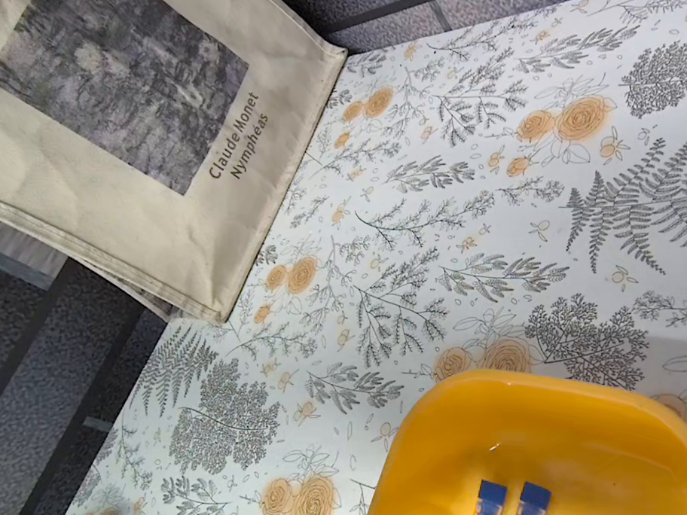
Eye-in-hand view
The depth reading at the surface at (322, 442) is 39.0 centimeters.
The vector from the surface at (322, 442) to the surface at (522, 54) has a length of 36.0 centimeters.
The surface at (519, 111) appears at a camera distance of 42.5 centimeters.
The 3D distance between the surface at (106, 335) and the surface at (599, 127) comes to 60.5 centimeters.
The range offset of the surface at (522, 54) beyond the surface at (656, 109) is 13.0 centimeters.
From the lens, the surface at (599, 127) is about 35.8 centimeters away.
